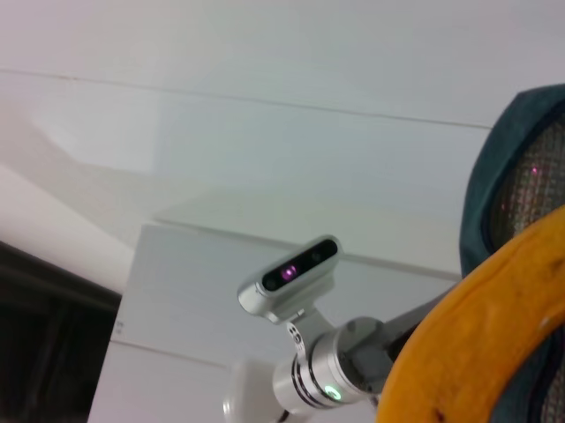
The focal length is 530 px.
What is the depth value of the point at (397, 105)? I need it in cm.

About 65.9 cm.

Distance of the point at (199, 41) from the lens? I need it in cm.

About 61.6 cm.

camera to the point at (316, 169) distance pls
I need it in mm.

About 848 mm.

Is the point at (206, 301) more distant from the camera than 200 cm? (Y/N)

N.

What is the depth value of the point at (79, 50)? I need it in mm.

About 674 mm.

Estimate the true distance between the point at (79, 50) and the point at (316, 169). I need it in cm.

About 37.7 cm.

